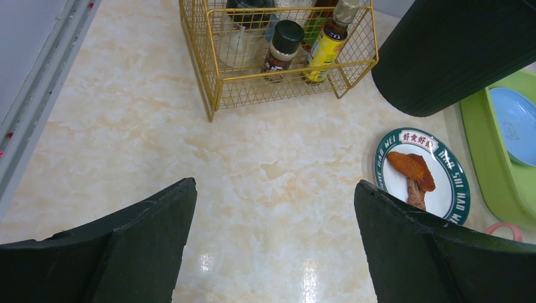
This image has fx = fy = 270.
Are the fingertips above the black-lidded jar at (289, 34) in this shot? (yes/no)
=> No.
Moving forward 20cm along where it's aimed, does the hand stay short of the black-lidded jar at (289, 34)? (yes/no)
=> yes
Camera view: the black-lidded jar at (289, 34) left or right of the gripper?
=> My answer: right.
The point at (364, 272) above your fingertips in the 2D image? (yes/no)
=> No.
